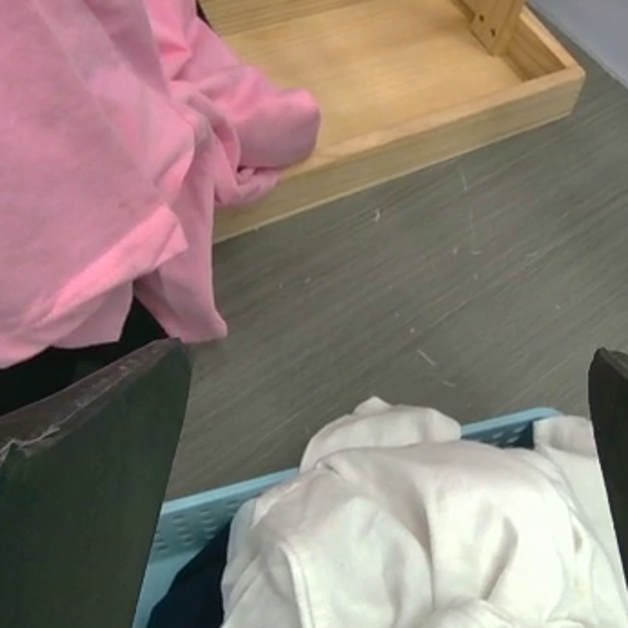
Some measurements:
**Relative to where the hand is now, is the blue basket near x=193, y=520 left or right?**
left

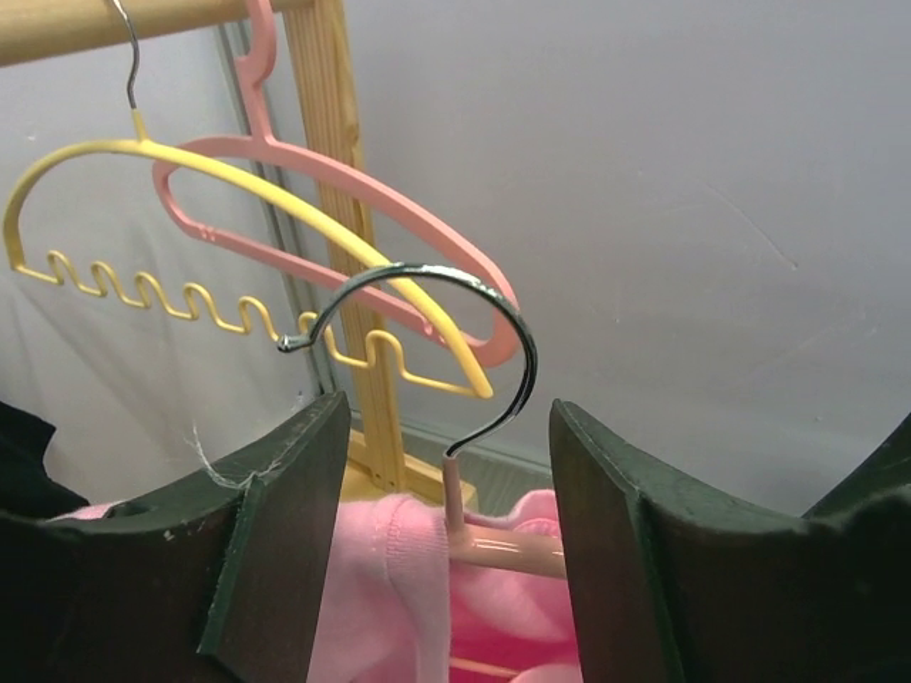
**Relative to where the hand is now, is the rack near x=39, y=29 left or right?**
left

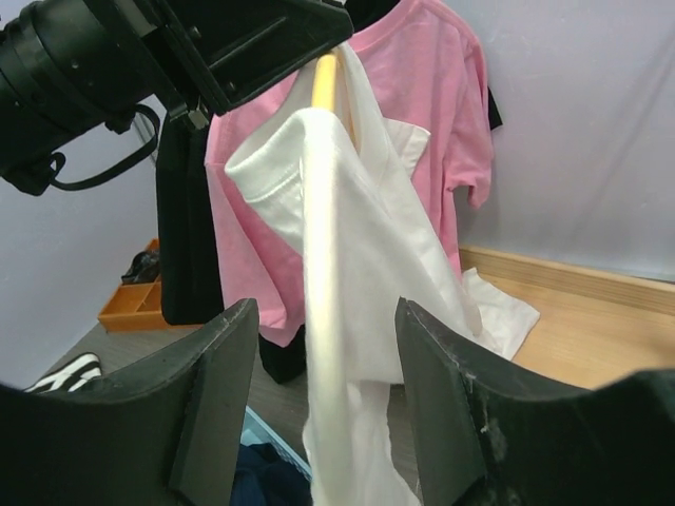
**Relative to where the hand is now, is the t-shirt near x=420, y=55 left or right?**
right

